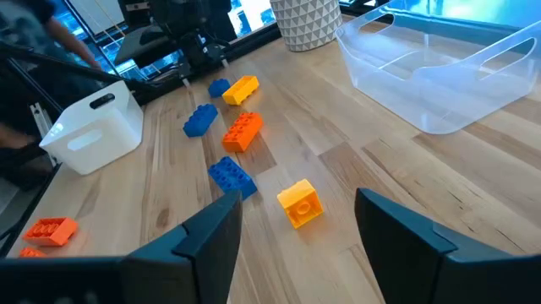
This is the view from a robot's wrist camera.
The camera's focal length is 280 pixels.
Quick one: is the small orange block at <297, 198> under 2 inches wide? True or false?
True
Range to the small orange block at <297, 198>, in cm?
24.2 centimetres
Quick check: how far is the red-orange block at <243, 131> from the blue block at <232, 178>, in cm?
9.0 centimetres
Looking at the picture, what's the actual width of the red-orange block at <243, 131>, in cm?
3.4 centimetres
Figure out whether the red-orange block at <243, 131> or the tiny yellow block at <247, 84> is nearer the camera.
The red-orange block
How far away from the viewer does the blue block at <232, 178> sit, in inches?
12.3 inches
